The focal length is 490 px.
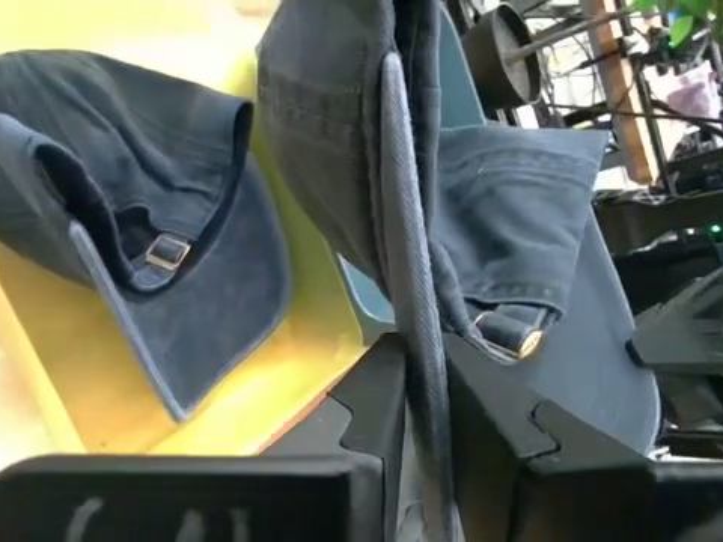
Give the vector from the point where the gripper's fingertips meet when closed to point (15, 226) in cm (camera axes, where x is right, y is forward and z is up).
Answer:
(-17.4, 12.1, 4.1)

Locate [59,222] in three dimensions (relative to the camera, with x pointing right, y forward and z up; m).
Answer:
(-0.126, 0.209, 0.020)

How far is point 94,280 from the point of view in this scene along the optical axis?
0.218 m

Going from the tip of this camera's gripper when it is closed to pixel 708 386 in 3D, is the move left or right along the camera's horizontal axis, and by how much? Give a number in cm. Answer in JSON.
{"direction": "right", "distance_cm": 15.1}

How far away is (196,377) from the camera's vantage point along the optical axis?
29.5 cm

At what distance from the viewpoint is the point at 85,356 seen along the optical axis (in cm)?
27.9

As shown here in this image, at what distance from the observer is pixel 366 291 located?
355 mm

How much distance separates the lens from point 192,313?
29.7 centimetres

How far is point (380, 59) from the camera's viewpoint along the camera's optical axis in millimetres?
90

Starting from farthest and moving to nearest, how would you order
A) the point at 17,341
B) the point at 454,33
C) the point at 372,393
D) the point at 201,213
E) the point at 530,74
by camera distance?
the point at 530,74
the point at 454,33
the point at 201,213
the point at 17,341
the point at 372,393

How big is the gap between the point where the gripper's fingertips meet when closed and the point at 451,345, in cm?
1.4

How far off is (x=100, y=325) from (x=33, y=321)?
0.033 m

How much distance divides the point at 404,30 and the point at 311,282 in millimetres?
279

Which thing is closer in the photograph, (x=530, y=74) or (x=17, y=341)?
(x=17, y=341)

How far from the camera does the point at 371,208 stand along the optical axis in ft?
0.331

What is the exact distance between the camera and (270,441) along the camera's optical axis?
0.358 meters

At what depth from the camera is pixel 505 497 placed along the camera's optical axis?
6.5cm

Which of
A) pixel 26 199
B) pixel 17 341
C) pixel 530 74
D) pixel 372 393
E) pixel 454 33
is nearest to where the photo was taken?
pixel 372 393

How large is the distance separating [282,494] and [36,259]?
0.879ft

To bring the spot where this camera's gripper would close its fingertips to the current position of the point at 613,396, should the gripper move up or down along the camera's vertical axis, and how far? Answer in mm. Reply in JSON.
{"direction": "down", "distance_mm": 28}

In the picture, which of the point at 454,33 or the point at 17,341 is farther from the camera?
the point at 454,33

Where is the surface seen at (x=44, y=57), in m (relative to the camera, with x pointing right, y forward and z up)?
(-0.168, 0.266, 0.114)

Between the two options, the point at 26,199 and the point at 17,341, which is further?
the point at 17,341

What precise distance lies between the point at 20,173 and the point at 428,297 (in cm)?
18.9

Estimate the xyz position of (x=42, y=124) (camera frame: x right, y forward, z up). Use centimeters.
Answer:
(-16.8, 26.4, 7.8)

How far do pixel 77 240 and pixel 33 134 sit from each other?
0.043 meters
